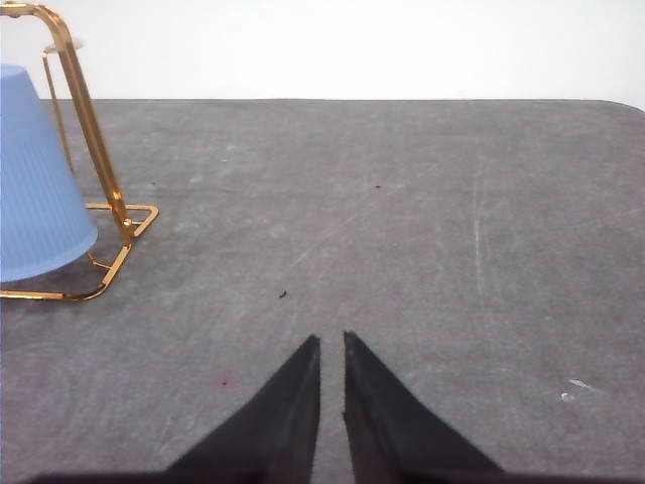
Question: What's the z-distance of pixel (556, 222) from the camera?
(A) 211 millimeters
(B) 387 millimeters
Answer: (B) 387 millimeters

Question: When you look at this picture and think about how far things are from the camera, which would you say is nearer, pixel (299, 223) or pixel (155, 168)?
(A) pixel (299, 223)
(B) pixel (155, 168)
Answer: (A) pixel (299, 223)

Question: By how much does the camera's distance to pixel (441, 117) exceed its distance to pixel (512, 336)?
(A) 333 millimeters
(B) 1482 millimeters
(C) 158 millimeters
(D) 702 millimeters
Answer: (A) 333 millimeters

Question: Camera-to-pixel (283, 421) range?
(A) 80 millimeters
(B) 154 millimeters
Answer: (A) 80 millimeters

Question: What's the 3D distance pixel (283, 421) to pixel (556, 222)?
(A) 199 millimeters
(B) 369 millimeters
(C) 683 millimeters
(D) 108 millimeters
Answer: (B) 369 millimeters

Question: Give me the range from the camera to pixel (139, 356).
(A) 139 millimeters
(B) 270 millimeters
(C) 524 millimeters
(D) 71 millimeters
Answer: (B) 270 millimeters

